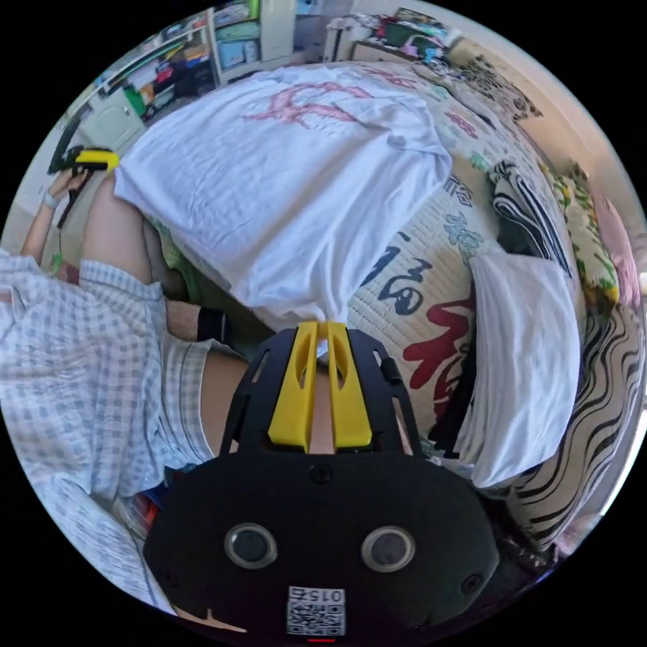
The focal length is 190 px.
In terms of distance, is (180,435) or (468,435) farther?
(180,435)

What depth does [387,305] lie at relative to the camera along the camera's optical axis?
0.717ft

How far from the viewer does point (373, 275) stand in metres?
0.219

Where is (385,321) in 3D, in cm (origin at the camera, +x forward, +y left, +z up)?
(21.9, -7.7, 0.9)

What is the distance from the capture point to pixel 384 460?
0.153 ft

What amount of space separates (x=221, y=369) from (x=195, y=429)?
10.9cm

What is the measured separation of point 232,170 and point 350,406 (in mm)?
315

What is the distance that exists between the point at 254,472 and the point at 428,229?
0.315 meters

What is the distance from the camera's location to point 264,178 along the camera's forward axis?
0.201 m

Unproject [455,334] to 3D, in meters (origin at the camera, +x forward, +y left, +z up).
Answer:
(0.227, -0.189, -0.007)

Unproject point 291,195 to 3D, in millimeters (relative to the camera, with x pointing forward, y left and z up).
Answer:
(205, 39, 171)

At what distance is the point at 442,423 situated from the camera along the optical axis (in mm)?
229

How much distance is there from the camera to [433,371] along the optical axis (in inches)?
8.83

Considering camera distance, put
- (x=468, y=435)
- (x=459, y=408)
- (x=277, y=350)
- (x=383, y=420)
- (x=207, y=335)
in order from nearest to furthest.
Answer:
(x=383, y=420) < (x=277, y=350) < (x=468, y=435) < (x=459, y=408) < (x=207, y=335)

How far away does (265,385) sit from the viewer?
0.077 m

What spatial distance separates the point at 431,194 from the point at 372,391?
12.85 inches

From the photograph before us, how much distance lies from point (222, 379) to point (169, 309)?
283 millimetres

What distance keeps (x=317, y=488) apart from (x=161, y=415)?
328mm

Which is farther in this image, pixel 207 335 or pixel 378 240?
pixel 207 335

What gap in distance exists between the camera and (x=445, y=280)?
0.229 m

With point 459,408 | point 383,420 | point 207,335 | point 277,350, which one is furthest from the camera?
point 207,335

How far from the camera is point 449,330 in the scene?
22.6 cm
